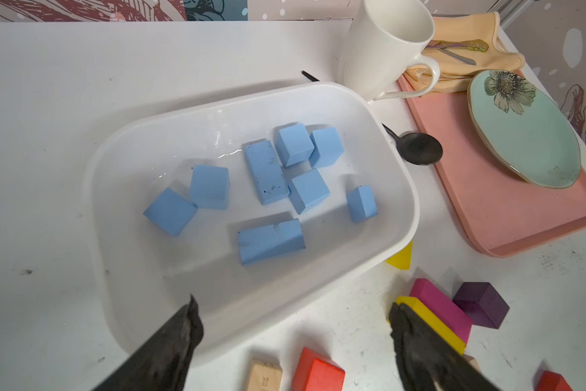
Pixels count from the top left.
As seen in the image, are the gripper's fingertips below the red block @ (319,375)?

No.

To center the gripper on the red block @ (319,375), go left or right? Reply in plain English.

It's right for the red block @ (319,375).

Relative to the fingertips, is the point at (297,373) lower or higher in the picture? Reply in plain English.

The point at (297,373) is lower in the picture.

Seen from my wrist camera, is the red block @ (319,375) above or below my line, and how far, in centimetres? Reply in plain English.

Around 11 centimetres down, I think.

